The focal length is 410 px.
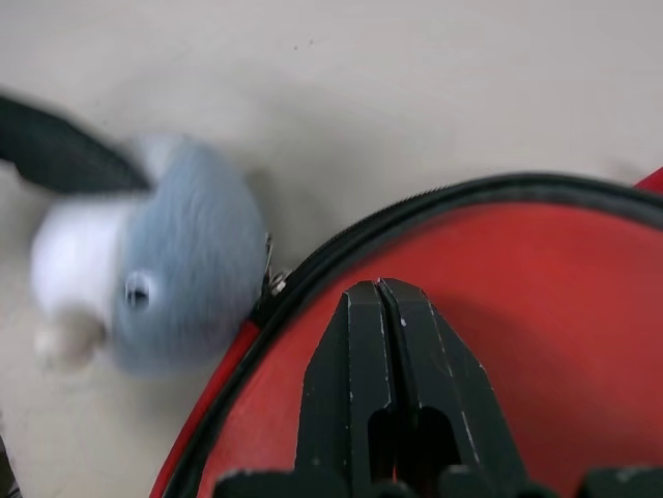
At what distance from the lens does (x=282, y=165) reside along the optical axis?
0.563 feet

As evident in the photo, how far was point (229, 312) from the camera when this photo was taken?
0.11 m

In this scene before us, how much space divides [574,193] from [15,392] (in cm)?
19.3

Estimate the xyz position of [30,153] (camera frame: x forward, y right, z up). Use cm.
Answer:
(11.7, -8.5, 2.8)

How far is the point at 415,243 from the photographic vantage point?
12.0 centimetres

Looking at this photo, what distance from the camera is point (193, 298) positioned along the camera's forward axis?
0.354 ft

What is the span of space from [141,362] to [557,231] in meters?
0.12

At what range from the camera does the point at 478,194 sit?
0.13m

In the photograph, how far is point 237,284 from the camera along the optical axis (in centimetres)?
11.3

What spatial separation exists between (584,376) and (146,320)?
4.15 inches

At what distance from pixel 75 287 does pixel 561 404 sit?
122mm

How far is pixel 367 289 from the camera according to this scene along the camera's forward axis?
0.09 m

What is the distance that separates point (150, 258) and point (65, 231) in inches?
1.04

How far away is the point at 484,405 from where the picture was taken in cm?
6.1

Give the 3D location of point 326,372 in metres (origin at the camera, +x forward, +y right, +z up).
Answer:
(0.067, 0.000, -0.020)

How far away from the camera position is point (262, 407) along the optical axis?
0.363 feet

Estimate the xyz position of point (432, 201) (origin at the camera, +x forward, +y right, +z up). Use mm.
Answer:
(129, 33, 15)

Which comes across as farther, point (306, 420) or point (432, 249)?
point (432, 249)

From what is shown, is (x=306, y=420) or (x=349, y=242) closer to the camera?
(x=306, y=420)

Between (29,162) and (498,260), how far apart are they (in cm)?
13.7

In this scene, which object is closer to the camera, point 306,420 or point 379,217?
point 306,420
